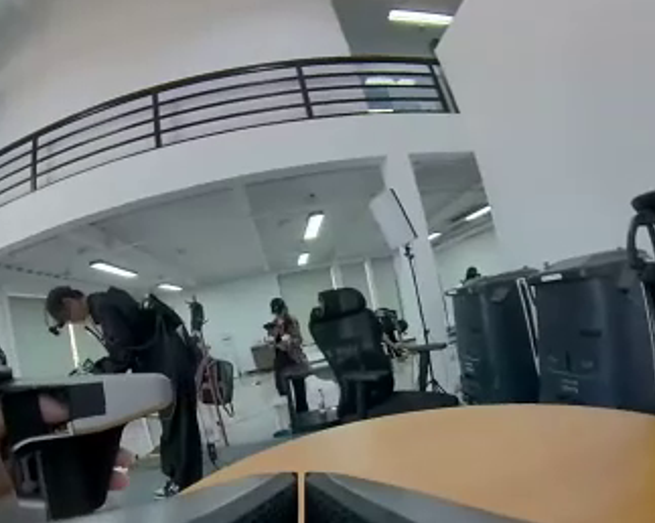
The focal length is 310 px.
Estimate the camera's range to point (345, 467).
Approx. 53.7 cm
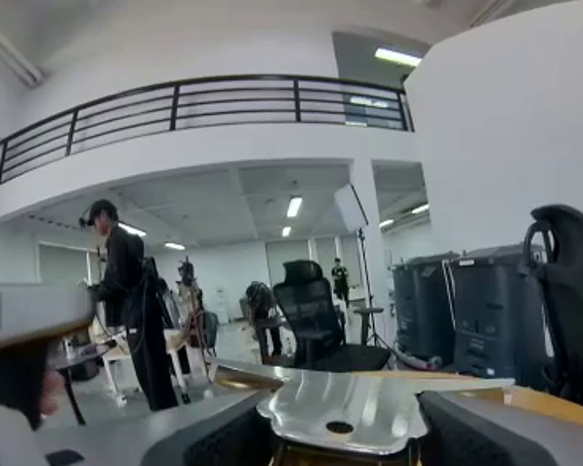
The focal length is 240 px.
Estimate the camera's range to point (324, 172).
Approx. 395.8 cm
